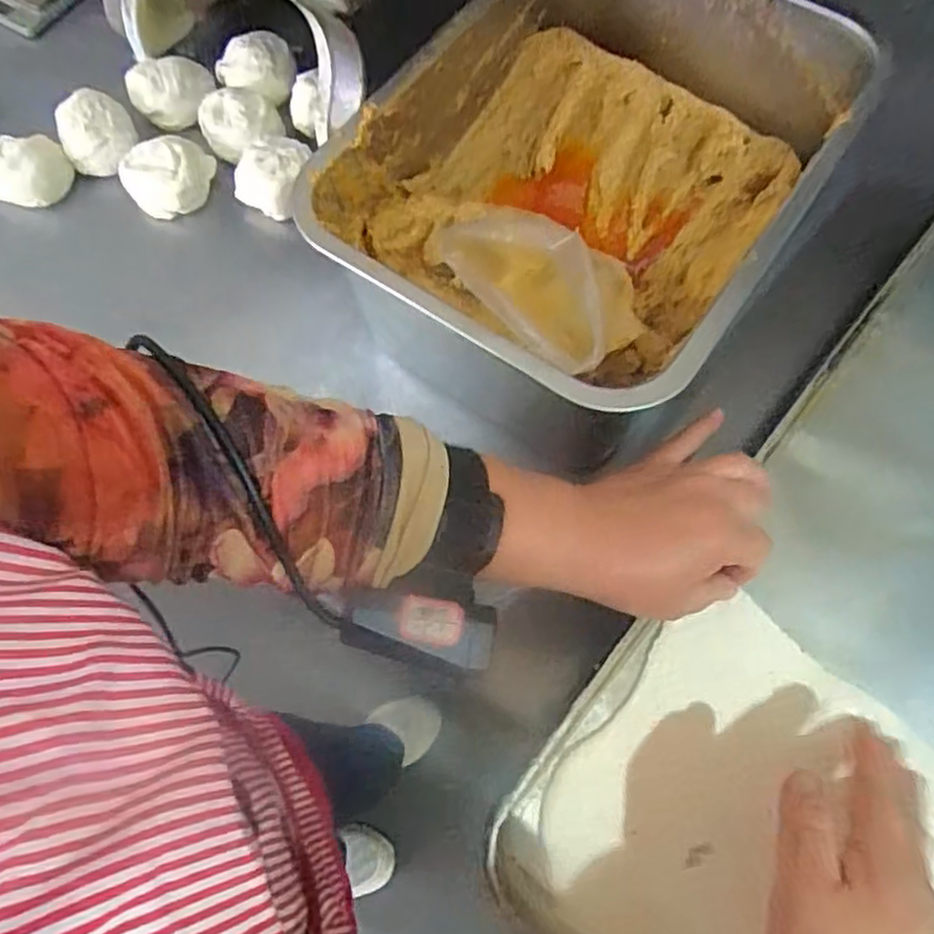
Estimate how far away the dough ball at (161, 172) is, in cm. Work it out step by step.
Edge pixels: (117, 174), (216, 174)
Physical size ≈ 8.5 cm
Size in the image = 216 - 117 = 99 px
Focal length ≈ 710 px
Distance = focal length · physical size / size in the image = 710 · 8.5 / 99 = 61.0 cm
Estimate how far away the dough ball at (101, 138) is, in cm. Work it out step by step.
Edge pixels: (94, 89), (94, 177)
Physical size ≈ 7.8 cm
Size in the image = 177 - 89 = 88 px
Distance = focal length · physical size / size in the image = 710 · 7.8 / 88 = 62.9 cm
